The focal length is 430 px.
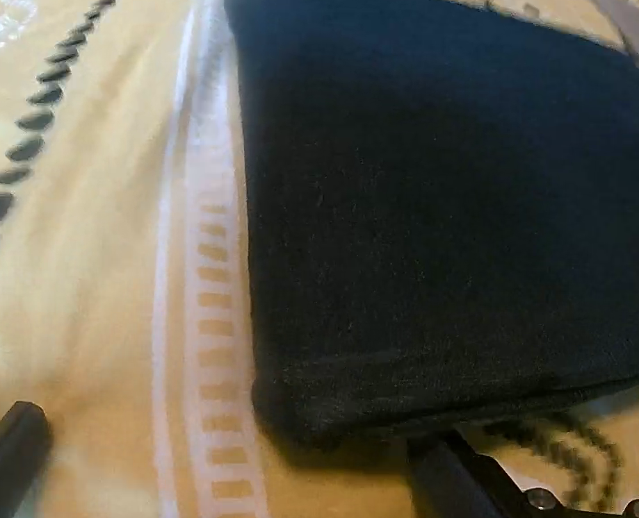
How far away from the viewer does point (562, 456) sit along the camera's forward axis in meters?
0.125

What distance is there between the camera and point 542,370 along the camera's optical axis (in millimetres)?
107

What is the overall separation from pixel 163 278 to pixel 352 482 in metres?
0.083

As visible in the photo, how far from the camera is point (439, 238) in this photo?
0.128m

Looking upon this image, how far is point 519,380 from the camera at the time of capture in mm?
104

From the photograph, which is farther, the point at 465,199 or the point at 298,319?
the point at 465,199

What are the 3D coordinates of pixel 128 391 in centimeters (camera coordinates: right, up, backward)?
(-5.2, -3.6, -10.5)

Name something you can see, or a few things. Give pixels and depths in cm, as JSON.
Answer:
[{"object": "dark navy pants", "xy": [462, 198], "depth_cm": 13.9}, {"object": "yellow patterned bedspread", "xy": [67, 211], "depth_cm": 13.5}]

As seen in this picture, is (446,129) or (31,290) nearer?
(31,290)

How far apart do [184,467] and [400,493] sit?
6.0 cm

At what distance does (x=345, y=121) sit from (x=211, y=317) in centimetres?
8.4

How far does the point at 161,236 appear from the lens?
0.440 feet

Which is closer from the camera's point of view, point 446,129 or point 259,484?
point 259,484

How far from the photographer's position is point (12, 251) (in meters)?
0.122

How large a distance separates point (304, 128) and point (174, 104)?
69 millimetres

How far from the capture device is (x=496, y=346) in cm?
10.9

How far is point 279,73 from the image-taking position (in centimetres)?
16.3

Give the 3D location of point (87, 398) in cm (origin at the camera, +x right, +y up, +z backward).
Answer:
(-6.3, -3.9, -10.2)
